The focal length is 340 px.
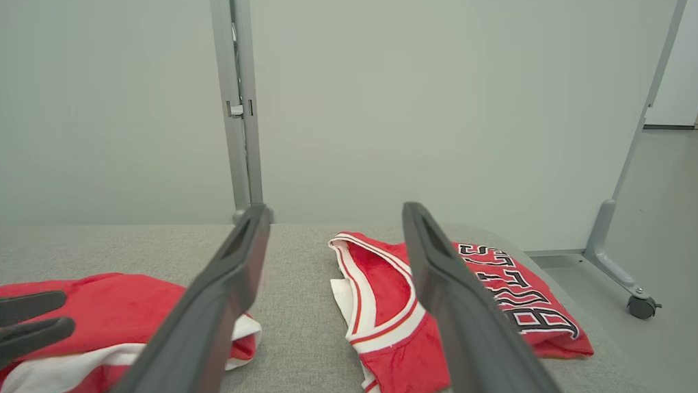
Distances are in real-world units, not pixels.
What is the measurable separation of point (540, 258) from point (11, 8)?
4.648ft

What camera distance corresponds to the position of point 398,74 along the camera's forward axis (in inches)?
28.77

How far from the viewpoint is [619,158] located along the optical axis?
2.913 ft

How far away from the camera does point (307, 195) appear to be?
819 mm

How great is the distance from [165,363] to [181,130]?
29.43 inches

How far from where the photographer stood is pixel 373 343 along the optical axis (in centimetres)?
26.7

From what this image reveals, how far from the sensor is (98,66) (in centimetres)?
62.5

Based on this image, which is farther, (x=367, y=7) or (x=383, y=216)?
(x=383, y=216)

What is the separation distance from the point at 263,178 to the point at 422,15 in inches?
19.48

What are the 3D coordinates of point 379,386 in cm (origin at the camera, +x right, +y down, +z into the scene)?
(2.1, 13.5, 24.3)

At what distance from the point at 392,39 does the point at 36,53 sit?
2.381 ft

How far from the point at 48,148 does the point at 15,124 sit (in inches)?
3.10

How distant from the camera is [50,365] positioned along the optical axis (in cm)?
19.3

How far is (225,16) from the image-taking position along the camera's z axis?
0.628m

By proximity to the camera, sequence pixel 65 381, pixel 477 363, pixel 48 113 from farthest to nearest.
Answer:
pixel 48 113 → pixel 65 381 → pixel 477 363

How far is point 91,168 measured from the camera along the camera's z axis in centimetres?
70.6

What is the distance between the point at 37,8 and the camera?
0.568 m

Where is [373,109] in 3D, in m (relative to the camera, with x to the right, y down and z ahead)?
(0.054, -0.196, 0.754)

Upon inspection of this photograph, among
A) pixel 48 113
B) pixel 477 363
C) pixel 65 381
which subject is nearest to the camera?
pixel 477 363

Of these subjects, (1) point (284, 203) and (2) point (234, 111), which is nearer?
(2) point (234, 111)

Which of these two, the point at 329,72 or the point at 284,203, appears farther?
the point at 284,203

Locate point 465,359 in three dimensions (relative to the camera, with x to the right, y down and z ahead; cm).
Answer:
(2.2, 3.1, 6.6)
